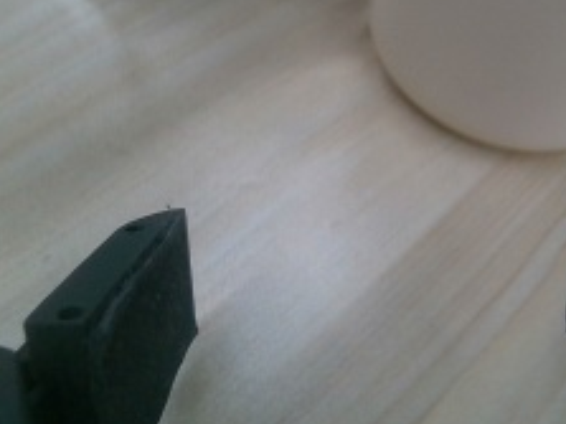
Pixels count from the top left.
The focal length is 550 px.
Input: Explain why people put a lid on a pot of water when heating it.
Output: A lid traps heat and steam, so the water boils sooner.
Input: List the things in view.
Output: Black gripper finger, pale rounded object, wood-grain surface
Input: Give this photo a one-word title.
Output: Reaching
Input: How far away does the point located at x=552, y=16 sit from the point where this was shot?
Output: About 4.2 inches
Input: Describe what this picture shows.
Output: A black gripper finger reaches over a light wood-grain surface, with part of a pale, rounded object in the upper right corner.
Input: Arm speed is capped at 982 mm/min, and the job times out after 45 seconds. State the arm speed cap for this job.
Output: The arm speed is capped at 982 mm/min.
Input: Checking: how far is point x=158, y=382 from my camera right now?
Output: About 3.2 inches
